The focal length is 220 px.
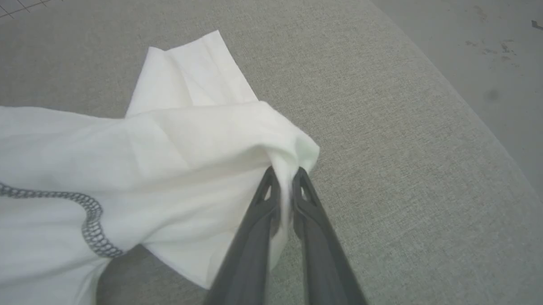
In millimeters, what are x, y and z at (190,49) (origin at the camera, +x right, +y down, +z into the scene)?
(-68, -87, 187)

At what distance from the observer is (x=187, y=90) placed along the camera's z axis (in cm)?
16.9

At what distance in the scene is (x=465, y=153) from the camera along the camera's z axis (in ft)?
0.514

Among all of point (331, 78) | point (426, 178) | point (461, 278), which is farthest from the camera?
point (331, 78)

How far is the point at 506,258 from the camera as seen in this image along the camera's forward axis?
0.422ft

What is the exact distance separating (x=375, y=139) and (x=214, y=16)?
186 millimetres

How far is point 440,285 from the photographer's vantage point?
0.411ft

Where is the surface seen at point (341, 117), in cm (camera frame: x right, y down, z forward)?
(5.3, -2.7, 16.7)

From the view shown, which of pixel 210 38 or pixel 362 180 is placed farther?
pixel 210 38

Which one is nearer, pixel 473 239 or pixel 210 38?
pixel 473 239

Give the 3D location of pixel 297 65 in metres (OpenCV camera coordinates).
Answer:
(0.022, -0.073, 0.185)

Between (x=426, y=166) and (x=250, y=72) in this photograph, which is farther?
(x=250, y=72)

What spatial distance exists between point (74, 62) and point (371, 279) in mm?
283

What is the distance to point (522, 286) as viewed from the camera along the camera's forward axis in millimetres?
121

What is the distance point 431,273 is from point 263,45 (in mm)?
208

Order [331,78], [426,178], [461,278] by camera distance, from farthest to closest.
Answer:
[331,78] > [426,178] > [461,278]

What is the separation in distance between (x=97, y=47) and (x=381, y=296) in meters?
0.292

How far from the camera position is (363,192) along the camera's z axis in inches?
5.80

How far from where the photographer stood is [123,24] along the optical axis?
211 mm

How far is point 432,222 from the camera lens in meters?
0.140

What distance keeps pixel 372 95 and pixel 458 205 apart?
0.324 ft

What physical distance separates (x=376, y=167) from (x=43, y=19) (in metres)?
0.366

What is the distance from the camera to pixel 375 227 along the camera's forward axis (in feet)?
0.460
